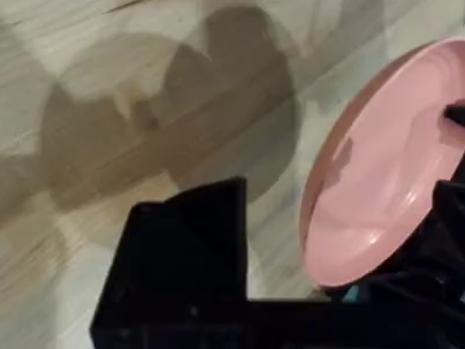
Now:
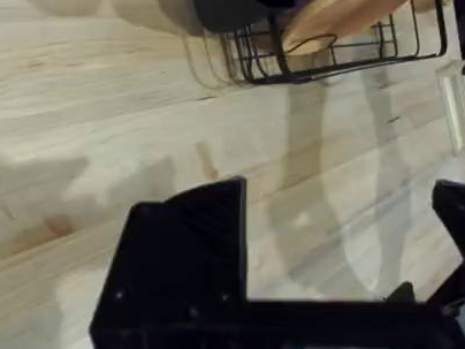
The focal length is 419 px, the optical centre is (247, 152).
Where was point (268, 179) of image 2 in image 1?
[231, 115]
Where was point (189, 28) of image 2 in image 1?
out of view
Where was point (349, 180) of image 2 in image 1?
[342, 86]
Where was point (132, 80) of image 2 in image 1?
out of view
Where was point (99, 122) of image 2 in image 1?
out of view
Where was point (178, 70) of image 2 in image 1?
out of view
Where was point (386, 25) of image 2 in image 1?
out of view
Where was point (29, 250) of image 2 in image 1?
out of view
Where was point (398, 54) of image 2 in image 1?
out of view
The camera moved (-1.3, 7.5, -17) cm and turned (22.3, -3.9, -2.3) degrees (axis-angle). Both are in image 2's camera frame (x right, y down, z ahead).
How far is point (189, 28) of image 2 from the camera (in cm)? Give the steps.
Same point in image 1: out of view, so can't triangulate
Depth ≈ 46.3 cm
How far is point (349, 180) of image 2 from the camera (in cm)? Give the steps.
Same point in image 1: (342, 86)
Lens distortion: small
With the camera's turn undone = (342, 86) rotated by (-22.3, 3.9, 2.3) degrees = (374, 256)
Shift in y = 256 - 180 = 76 px
Pixels from centre = 256 - 152 = 104 px
Depth = (focal length * move down - pixels from centre * move ahead) / shift = (419 * 7.5 - 104 * (-17)) / 76 = (3142.5 - (-1768)) / 76 = 4910.5 / 76 = 64.6 cm
